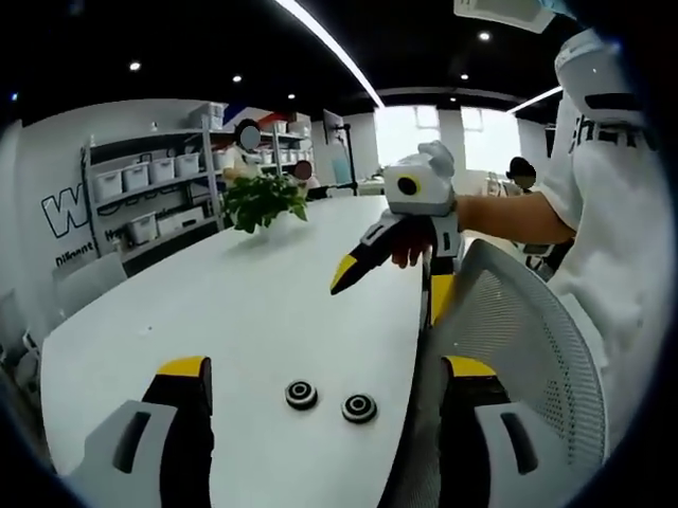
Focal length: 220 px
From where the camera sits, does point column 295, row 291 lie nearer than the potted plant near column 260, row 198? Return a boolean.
True
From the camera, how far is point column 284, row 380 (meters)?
0.300 m
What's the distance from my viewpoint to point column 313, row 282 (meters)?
0.584 m
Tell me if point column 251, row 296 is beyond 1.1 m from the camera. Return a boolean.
False
